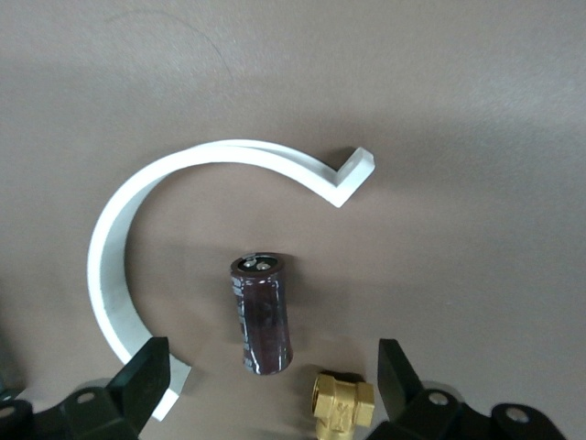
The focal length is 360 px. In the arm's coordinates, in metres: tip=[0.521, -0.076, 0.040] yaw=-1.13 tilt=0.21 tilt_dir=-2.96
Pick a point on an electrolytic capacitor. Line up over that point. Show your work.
Electrolytic capacitor: at (263, 315)
Where the gripper would land: (278, 327)
Gap right in the image: about -0.007 m
Gap up in the image: about 0.009 m
Image right, in the arm's axes = (cos(yaw), sin(yaw)) = (cos(-1.13), sin(-1.13)) = (0.427, -0.904)
Image up, in the arm's axes = (-sin(yaw), cos(yaw)) = (0.904, 0.427)
Move = gap right * image right + gap up * image up = -0.007 * (0.427, -0.904) + 0.009 * (0.904, 0.427) = (0.005, 0.010) m
New position = tip + move = (0.521, -0.076) + (0.005, 0.010) = (0.526, -0.066) m
Distance to move = sqrt(0.005^2 + 0.010^2) = 0.011 m
Lined up before moving (within 0.02 m)? 0.011 < 0.02, so yes
